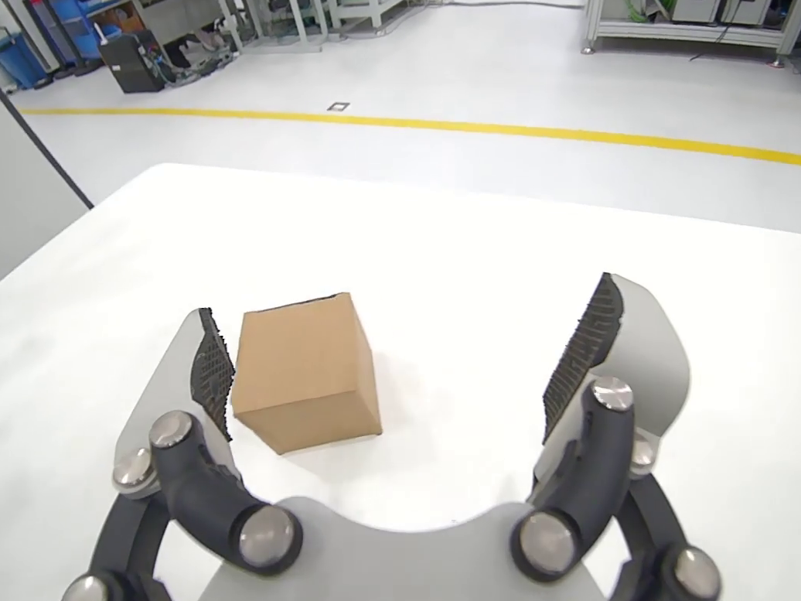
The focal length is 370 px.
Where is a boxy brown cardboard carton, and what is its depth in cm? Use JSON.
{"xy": [304, 384], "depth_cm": 24.1}
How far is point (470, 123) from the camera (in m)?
1.983
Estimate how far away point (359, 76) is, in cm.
265.4
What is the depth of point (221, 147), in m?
2.198
